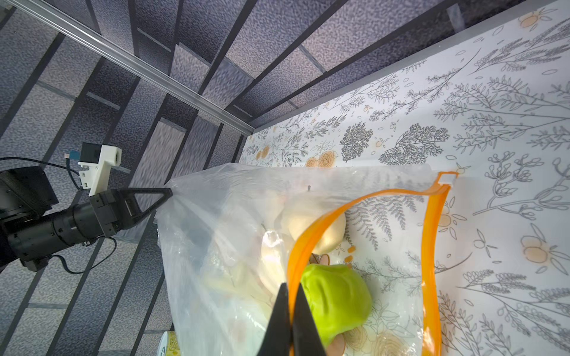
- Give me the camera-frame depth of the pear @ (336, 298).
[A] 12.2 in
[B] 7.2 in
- B
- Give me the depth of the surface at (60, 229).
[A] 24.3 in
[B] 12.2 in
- B
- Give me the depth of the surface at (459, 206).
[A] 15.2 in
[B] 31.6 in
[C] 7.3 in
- C
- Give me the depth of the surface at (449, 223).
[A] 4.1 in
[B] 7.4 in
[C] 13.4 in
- B
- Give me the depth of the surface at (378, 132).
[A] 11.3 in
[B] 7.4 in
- A
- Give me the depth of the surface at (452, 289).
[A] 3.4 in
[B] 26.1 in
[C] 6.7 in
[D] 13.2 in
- C
